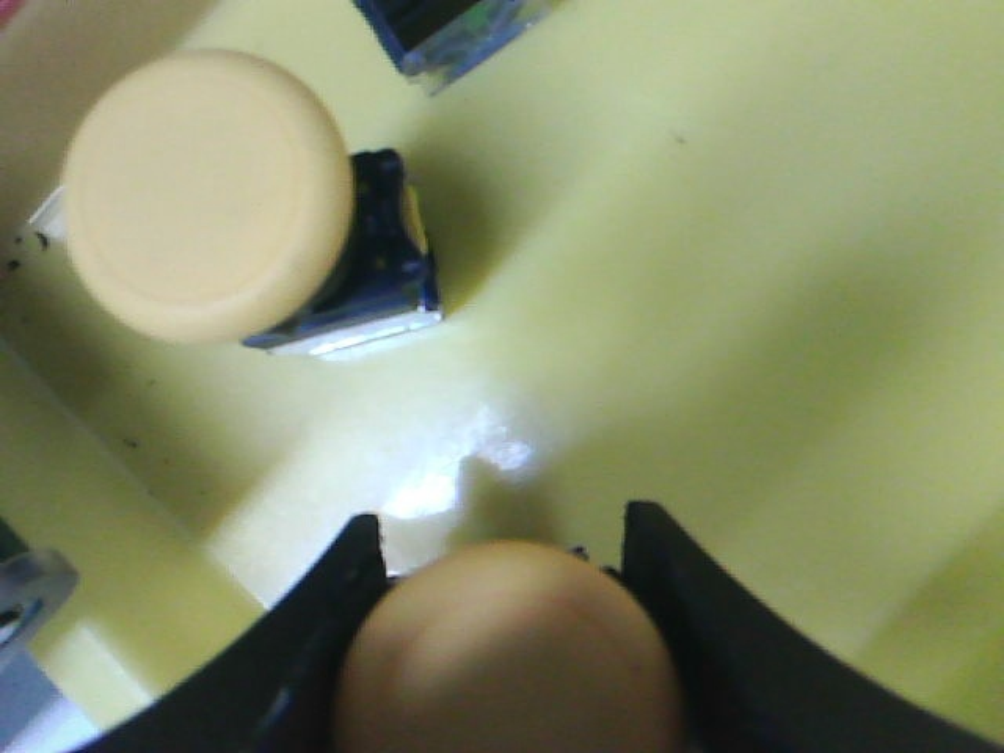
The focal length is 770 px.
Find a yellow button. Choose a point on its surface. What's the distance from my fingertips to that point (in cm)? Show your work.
Where the fingertips would meet: pixel (516, 570), depth ≈ 11.7 cm
Yellow button: pixel (207, 179), depth ≈ 10.1 cm
Ahead = object depth - fingertip depth = 10.1 - 11.7 = -1.6 cm
Right of the fingertips ≈ -4.1 cm
Down from the fingertips ≈ -5.5 cm
Distance = √(ahead² + right² + down²) = √((-1.6)² + (-4.1)² + (-5.5)²) = 7.0 cm
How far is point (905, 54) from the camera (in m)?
0.166
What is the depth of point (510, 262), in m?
0.175
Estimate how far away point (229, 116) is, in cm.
10.2
